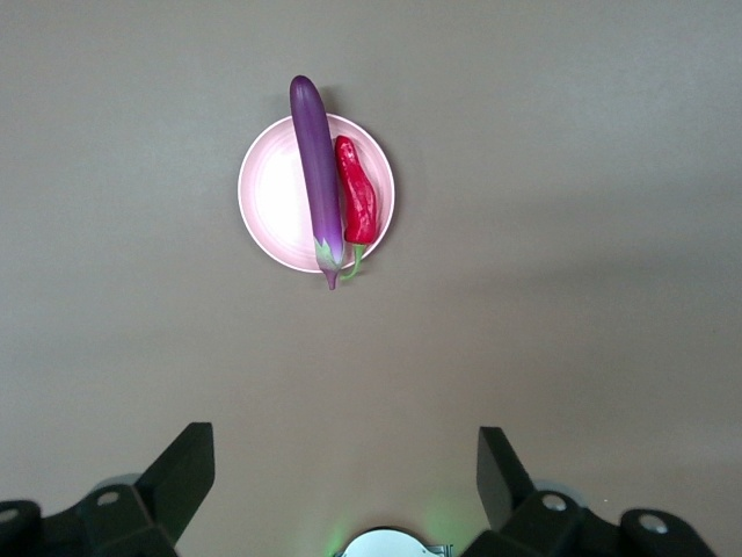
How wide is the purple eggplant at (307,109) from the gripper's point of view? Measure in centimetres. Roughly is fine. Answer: 4 cm
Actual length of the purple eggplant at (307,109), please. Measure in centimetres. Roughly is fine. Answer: 23 cm
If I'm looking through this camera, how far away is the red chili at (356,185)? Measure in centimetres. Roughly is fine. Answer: 54 cm
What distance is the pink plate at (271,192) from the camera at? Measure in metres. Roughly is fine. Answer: 0.58 m
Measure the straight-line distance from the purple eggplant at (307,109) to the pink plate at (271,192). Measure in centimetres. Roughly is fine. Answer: 13 cm
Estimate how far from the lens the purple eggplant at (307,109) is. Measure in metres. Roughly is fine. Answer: 0.50 m
